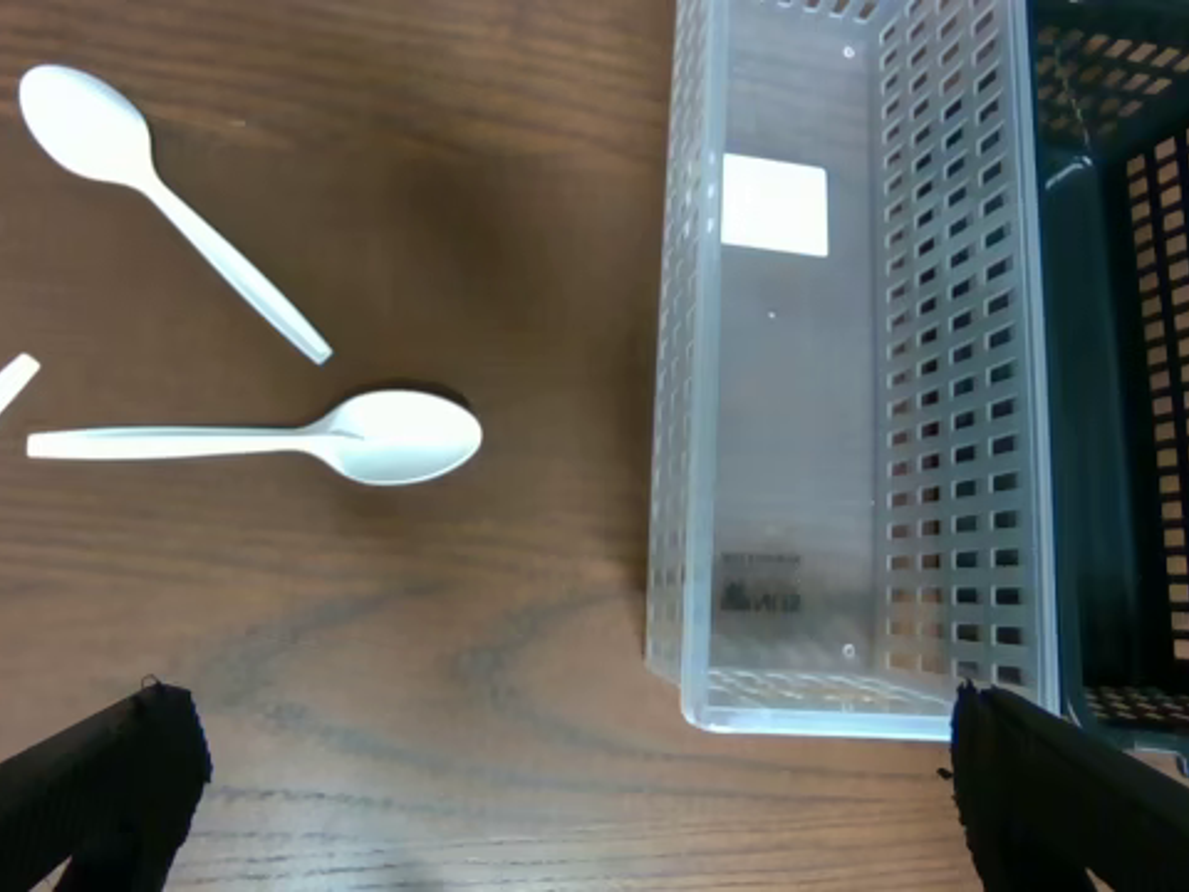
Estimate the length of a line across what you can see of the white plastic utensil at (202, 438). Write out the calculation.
Actual size: about 16.8 cm
Endpoints: (30, 438), (481, 438)
Size in the image = 481 - 30 = 451 px
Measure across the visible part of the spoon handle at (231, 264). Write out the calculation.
Actual size: about 9.9 cm
Endpoints: (152, 185), (325, 359)
Size in the image = sqrt((325 - 152)^2 + (359 - 185)^2) = 245 px
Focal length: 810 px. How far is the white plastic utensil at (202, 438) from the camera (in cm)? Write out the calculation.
Distance from the camera = focal length * actual size / size in the image = 810 * 16.8 / 451 = 30.2 cm
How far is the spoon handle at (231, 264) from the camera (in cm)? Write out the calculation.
Distance from the camera = focal length * actual size / size in the image = 810 * 9.9 / 245 = 32.7 cm
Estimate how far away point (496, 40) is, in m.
0.365
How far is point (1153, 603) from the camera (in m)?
0.360
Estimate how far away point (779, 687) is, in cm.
29.9
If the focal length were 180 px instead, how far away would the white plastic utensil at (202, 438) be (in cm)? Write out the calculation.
Distance from the camera = focal length * actual size / size in the image = 180 * 16.8 / 451 = 6.7 cm
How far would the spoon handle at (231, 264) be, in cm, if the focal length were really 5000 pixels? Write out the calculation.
Distance from the camera = focal length * actual size / size in the image = 5000 * 9.9 / 245 = 202.0 cm
